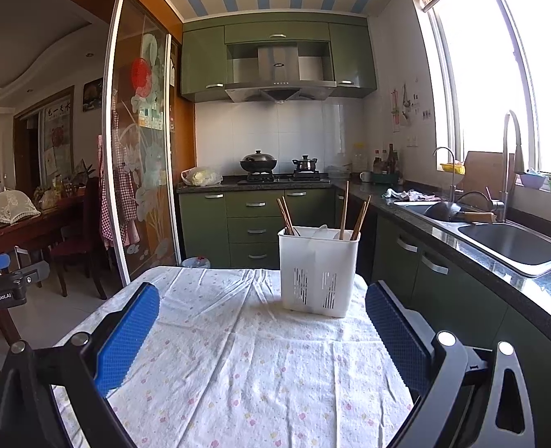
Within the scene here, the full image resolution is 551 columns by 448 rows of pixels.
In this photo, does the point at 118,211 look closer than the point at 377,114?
Yes

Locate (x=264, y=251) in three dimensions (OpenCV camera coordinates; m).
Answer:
(-0.089, 0.223, 2.079)

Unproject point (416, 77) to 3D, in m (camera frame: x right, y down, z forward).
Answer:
(1.001, -0.996, 1.337)

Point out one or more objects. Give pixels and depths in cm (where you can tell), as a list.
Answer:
- white slotted utensil holder [318,271]: 43.4 cm
- steel sink [516,244]
- floral cloth [245,376]: 30.9 cm

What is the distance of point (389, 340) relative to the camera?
8.9cm

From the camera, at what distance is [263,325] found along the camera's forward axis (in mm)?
432

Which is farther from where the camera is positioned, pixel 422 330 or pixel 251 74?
pixel 251 74

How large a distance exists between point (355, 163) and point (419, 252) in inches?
71.05

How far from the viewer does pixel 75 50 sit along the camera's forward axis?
1783mm

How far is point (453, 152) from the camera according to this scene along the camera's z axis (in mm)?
1267

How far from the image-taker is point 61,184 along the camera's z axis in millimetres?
1779

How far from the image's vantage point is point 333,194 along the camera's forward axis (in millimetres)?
1938

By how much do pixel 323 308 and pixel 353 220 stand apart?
42.79 inches

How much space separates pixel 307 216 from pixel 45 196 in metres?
2.31

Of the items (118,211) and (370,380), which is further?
(118,211)

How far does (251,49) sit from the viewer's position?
75.68 inches

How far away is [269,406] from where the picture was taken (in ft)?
0.85

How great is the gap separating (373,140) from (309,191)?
0.87 meters
